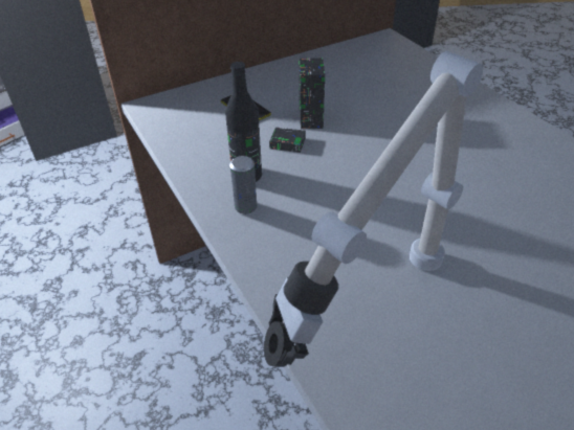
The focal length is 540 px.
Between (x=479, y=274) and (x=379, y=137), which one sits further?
(x=379, y=137)

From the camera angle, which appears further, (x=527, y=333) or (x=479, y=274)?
(x=479, y=274)

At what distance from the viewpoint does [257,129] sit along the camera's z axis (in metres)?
1.238

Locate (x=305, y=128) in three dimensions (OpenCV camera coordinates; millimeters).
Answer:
(51, -241, 1493)

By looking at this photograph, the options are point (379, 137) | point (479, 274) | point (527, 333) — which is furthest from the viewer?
point (379, 137)

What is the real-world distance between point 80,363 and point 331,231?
137.5 centimetres

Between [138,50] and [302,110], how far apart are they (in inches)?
20.07

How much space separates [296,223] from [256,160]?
0.190 metres

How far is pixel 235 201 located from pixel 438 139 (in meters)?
0.504

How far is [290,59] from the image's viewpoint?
5.894 ft

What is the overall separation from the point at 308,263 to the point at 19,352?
1439 millimetres

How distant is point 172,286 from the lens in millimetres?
2020

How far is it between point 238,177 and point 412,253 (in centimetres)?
40.1

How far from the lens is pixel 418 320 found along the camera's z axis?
1025mm

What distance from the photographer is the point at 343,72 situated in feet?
5.654

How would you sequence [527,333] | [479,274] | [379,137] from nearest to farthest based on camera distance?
[527,333] → [479,274] → [379,137]

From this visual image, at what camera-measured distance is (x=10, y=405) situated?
168.2 cm

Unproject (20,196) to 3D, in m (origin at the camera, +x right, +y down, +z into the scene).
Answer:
(-1.194, -0.085, 2.409)

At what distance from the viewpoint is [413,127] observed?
769mm

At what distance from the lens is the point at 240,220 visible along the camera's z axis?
4.045 ft

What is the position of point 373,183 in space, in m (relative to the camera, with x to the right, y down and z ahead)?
(0.120, -0.044, 0.749)

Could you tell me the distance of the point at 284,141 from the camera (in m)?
1.409
